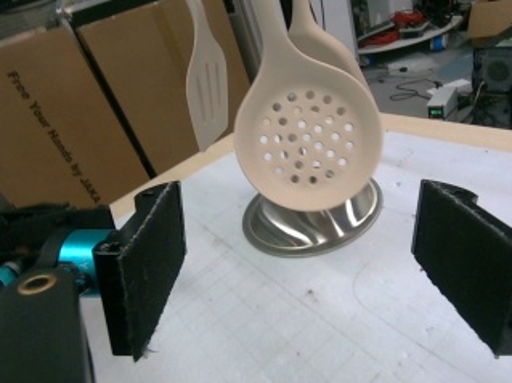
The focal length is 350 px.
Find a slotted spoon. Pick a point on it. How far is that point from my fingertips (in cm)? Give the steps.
Where the fingertips would meet: pixel (291, 210), depth ≈ 11.2 cm
Slotted spoon: pixel (310, 149), depth ≈ 27.8 cm
Ahead = object depth - fingertip depth = 27.8 - 11.2 = 16.6 cm
Right of the fingertips ≈ 2.8 cm
Down from the fingertips ≈ -3.8 cm
Total distance = √(ahead² + right² + down²) = √(16.6² + 2.8² + (-3.8)²) = 17.3 cm
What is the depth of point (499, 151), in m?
0.349
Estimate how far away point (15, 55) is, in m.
1.468
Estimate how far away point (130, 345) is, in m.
0.070
